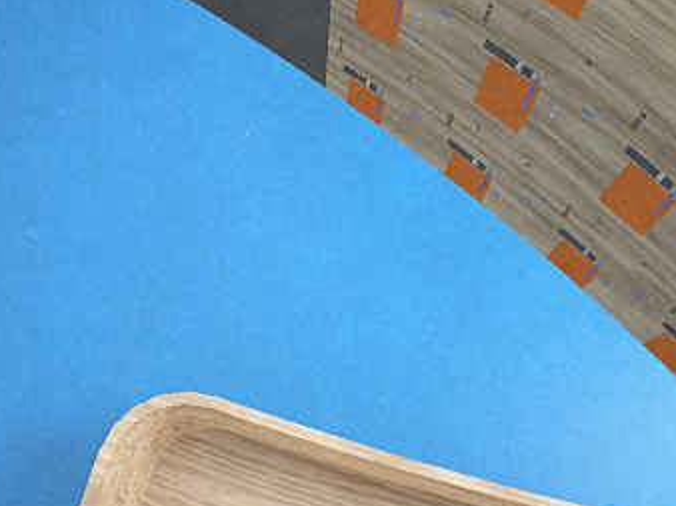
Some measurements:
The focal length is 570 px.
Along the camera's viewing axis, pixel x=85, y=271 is 21 cm out.
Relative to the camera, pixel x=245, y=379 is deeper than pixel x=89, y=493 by 7 cm.
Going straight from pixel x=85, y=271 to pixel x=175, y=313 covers 4 cm.
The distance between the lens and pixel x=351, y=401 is 20 cm.
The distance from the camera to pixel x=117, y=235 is 22 cm.
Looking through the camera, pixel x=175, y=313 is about 21 cm away.
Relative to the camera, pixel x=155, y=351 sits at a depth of 20 cm.
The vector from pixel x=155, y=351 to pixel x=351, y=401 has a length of 7 cm.
